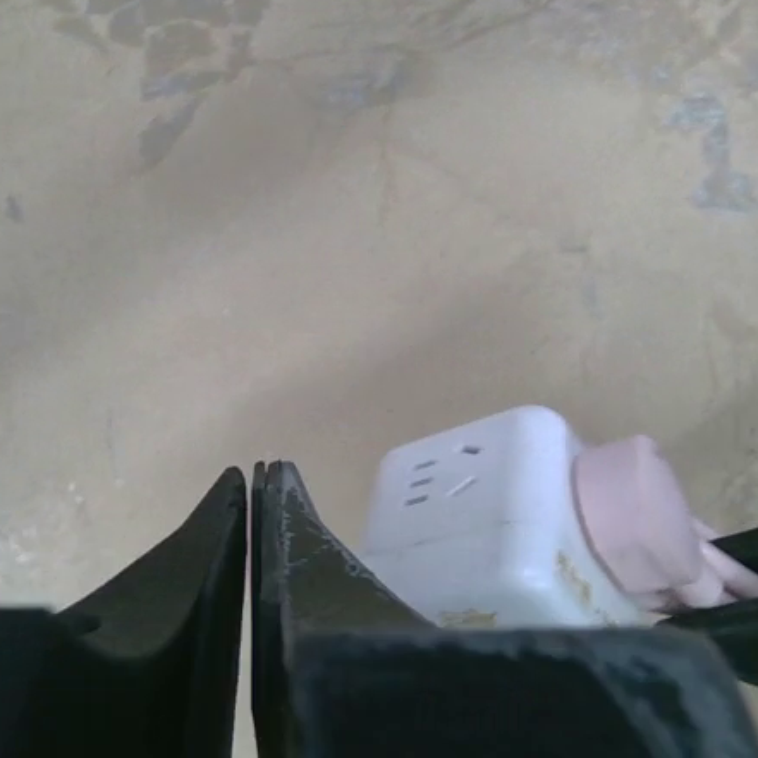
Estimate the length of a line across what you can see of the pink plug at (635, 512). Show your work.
Actual span ≈ 5.1 cm
Endpoints: (582, 452), (714, 603)
Span in pixels = √((714 - 582)² + (603 - 452)²) = 201 px
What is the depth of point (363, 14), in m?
0.313
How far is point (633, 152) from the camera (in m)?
0.320
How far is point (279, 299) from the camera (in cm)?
29.3
